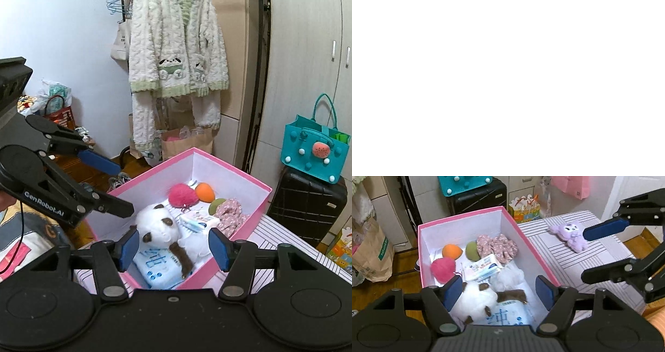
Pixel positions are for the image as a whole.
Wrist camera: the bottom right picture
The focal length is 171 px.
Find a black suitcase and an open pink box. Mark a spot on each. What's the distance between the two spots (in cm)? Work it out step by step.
Black suitcase: pixel (477, 198), depth ≈ 93.7 cm
Open pink box: pixel (539, 259), depth ≈ 29.3 cm
Gap across the image ≈ 32.0 cm
Depth gap = 93.7 − 29.3 = 64.4 cm
Distance = √(gap across the image² + depth gap²) = √(32.0² + 64.4²) = 71.9 cm
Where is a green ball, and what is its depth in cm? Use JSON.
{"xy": [472, 251], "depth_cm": 40.2}
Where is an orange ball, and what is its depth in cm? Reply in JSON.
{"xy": [452, 251], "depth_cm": 39.8}
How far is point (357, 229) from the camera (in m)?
0.818
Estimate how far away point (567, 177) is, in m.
1.023
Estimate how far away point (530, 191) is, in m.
1.423
